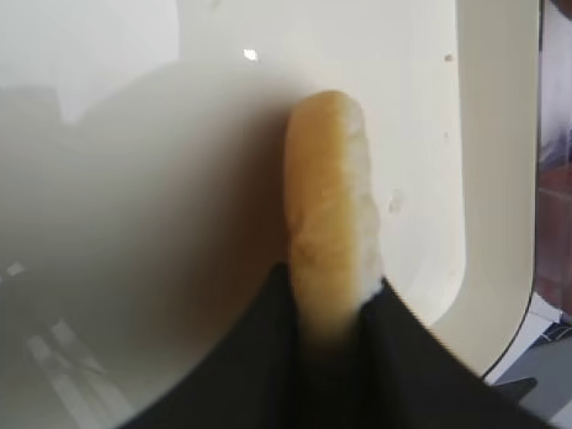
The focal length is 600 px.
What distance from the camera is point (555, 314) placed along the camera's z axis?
0.242 meters

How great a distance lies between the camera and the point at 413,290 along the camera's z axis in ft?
0.719

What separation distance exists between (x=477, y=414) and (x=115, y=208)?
0.091 metres

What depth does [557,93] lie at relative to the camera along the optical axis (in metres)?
0.189

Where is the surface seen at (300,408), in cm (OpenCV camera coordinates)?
(0.3, 3.2, 10.4)

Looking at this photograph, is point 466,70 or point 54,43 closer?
point 54,43

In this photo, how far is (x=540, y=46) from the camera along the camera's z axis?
0.178m

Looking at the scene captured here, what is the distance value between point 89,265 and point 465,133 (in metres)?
0.134

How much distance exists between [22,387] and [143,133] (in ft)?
0.193

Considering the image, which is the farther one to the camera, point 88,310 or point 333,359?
point 88,310

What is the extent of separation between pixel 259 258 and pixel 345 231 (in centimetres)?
6.9

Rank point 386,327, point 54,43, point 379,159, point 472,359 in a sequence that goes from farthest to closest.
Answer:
point 472,359, point 379,159, point 54,43, point 386,327

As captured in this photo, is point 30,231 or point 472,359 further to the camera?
point 472,359

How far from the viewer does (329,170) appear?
105 mm

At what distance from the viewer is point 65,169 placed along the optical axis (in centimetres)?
12.4

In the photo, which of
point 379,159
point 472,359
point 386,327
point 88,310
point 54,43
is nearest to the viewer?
point 386,327

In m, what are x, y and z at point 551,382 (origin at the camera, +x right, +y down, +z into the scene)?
(0.170, 0.107, 0.388)

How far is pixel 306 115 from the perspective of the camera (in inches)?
4.59

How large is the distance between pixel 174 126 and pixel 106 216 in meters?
0.024

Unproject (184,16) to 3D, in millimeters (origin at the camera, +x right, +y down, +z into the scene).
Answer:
(-22, -42, 128)

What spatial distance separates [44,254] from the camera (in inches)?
5.00

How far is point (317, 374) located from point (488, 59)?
130 mm

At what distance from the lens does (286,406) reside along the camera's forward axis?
0.085 meters
